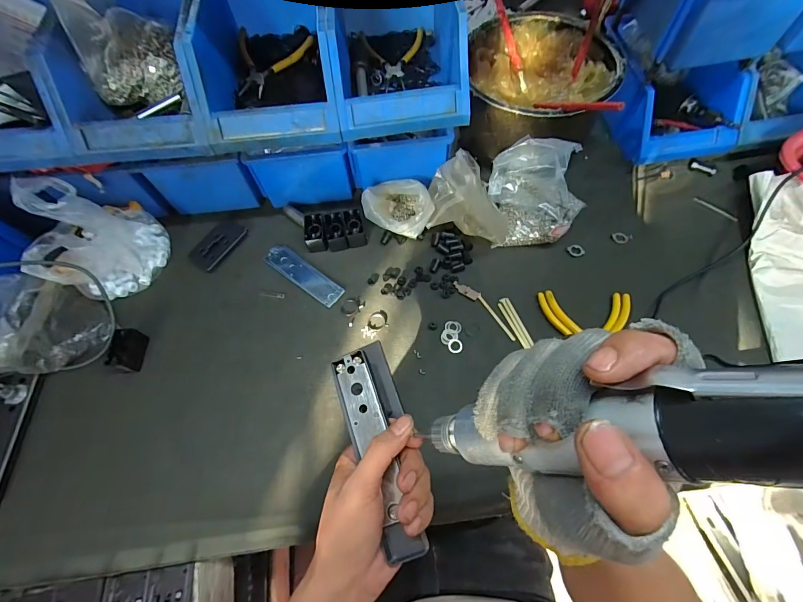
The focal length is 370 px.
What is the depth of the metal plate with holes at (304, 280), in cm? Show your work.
Edges: (269, 249), (338, 300)
Actual size across the line of sight ≈ 12.9 cm
Apparent size = √((338 - 269)² + (300 - 249)²) = 86 px
Distance from the camera = focal length × actual size / apparent size = 370 × 12.9 / 86 = 55.5 cm
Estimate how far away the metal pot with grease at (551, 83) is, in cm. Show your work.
Edges: (468, 75), (624, 75)
Actual size across the line of sight ≈ 24.8 cm
Apparent size = 624 - 468 = 156 px
Distance from the camera = focal length × actual size / apparent size = 370 × 24.8 / 156 = 58.8 cm
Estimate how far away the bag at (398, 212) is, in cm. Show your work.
Edges: (362, 208), (434, 208)
Actual size across the line of sight ≈ 11.1 cm
Apparent size = 434 - 362 = 72 px
Distance from the camera = focal length × actual size / apparent size = 370 × 11.1 / 72 = 57.0 cm
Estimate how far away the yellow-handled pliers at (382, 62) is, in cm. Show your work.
Edges: (357, 36), (424, 36)
Actual size across the line of sight ≈ 9.5 cm
Apparent size = 424 - 357 = 67 px
Distance from the camera = focal length × actual size / apparent size = 370 × 9.5 / 67 = 52.5 cm
